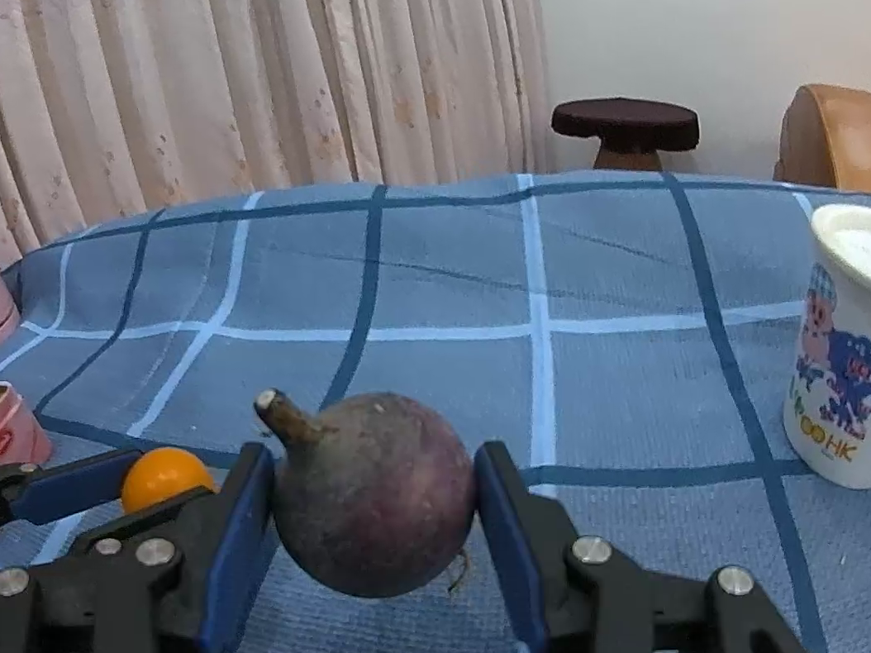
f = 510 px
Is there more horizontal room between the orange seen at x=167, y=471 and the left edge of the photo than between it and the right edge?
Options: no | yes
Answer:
no
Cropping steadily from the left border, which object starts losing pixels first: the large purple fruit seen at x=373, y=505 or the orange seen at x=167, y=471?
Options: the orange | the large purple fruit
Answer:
the orange
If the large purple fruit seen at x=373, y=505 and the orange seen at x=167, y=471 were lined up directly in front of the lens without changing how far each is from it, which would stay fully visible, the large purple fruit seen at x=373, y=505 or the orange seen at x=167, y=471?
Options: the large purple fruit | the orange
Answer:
the large purple fruit
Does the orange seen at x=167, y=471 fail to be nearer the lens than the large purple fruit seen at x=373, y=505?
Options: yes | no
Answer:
yes
